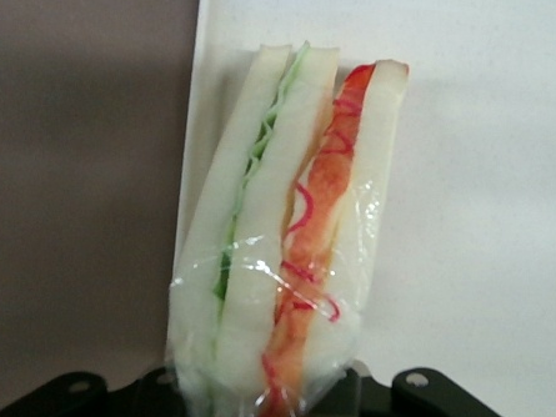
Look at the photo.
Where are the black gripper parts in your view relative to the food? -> At its lower end, on both sides
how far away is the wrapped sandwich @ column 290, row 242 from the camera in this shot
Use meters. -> 0.124
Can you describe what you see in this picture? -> A white-bread sandwich with green and orange-red fillings, wrapped in clear film, sits in front of a black gripper on a white surface beside a brownish-grey area.
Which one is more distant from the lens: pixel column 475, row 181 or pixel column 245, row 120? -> pixel column 475, row 181
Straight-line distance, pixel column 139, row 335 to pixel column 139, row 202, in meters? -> 0.063
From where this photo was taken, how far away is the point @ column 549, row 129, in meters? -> 0.192
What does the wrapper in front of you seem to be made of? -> It seems to be made of thin, clear plastic.
